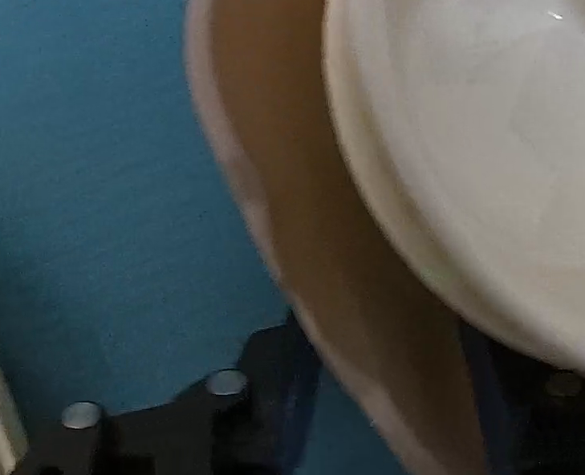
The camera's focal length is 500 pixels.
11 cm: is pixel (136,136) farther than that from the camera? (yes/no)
yes
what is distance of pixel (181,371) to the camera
about 14.4 cm
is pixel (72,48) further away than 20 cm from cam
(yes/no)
no
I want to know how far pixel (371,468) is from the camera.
about 14.5 cm
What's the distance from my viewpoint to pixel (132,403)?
about 14.3 cm
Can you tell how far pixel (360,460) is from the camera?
about 14.5 cm
